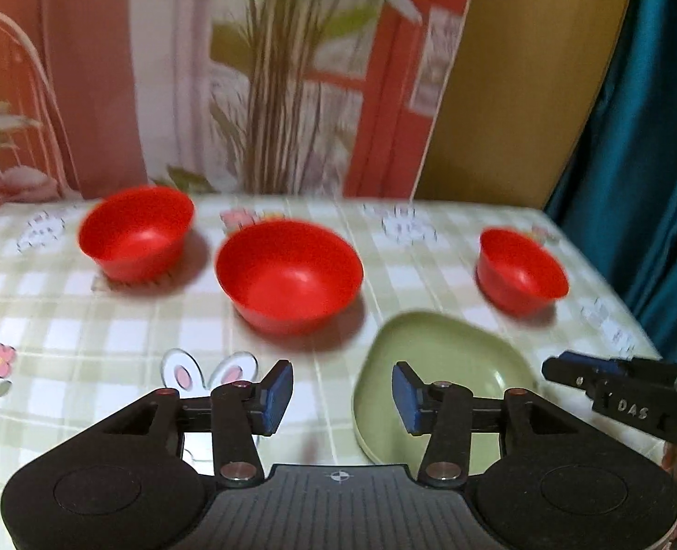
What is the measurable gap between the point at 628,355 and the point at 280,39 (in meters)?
0.59

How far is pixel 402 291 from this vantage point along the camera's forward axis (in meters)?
0.35

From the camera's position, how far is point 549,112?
46.6cm

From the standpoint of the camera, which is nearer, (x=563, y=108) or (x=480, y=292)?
(x=480, y=292)

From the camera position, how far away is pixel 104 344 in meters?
0.23

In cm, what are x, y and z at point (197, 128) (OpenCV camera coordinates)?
(-18.4, -19.1, 39.4)

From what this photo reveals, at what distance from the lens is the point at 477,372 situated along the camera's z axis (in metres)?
0.27

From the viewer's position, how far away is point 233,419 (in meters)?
0.08

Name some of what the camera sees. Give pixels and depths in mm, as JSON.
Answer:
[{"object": "gingham bunny-print tablecloth", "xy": [68, 335], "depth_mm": 229}, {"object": "rounded green plastic plate", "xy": [445, 358], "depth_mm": 273}]

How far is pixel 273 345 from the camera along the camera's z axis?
0.27m

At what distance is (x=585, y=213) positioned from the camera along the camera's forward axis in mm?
526

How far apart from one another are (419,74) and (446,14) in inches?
3.81

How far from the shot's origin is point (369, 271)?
362 mm

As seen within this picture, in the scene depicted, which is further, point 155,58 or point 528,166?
point 528,166

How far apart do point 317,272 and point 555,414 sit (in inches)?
10.41

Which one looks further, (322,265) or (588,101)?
(588,101)

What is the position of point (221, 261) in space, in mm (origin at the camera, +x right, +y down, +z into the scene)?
(-94, -11, 267)

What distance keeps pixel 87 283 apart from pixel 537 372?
0.46 m
